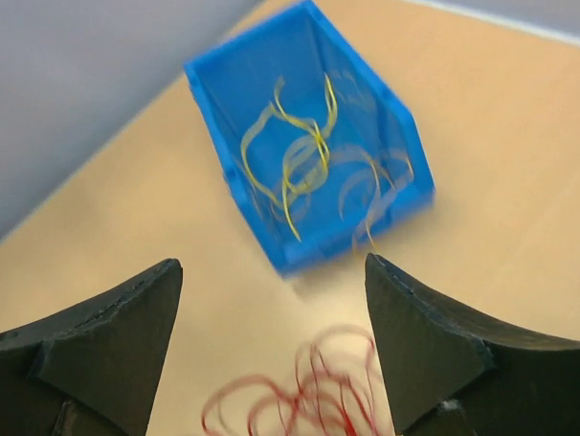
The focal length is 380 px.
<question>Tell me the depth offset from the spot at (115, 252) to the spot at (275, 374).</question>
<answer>Around -4.6 inches, I think.</answer>
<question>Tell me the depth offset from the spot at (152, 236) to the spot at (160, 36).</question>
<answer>Around 4.9 inches, I think.</answer>
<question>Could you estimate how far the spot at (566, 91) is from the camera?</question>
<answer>It's roughly 14.7 inches from the lens.</answer>
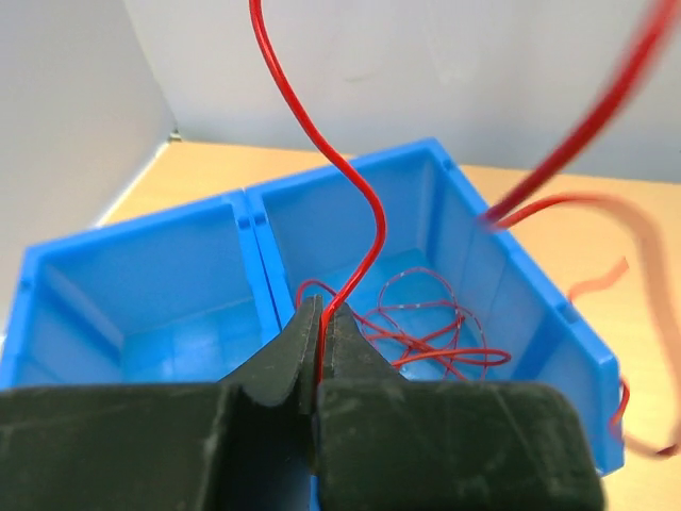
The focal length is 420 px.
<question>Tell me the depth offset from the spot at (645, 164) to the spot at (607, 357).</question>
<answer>Around -10.1 inches, I think.</answer>
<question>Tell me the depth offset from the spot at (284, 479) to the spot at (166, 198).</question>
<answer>Around 16.2 inches, I think.</answer>
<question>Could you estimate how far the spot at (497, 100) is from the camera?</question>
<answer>It's roughly 17.4 inches from the lens.</answer>
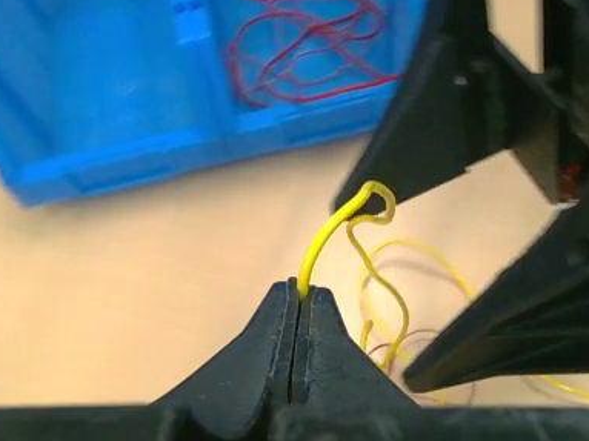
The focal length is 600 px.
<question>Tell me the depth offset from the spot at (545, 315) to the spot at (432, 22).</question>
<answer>Around 1.4 inches, I think.</answer>
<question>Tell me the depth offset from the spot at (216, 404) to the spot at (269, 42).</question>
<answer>Around 17.4 inches, I think.</answer>
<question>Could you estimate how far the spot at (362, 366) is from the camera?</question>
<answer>It's roughly 3.6 inches from the lens.</answer>
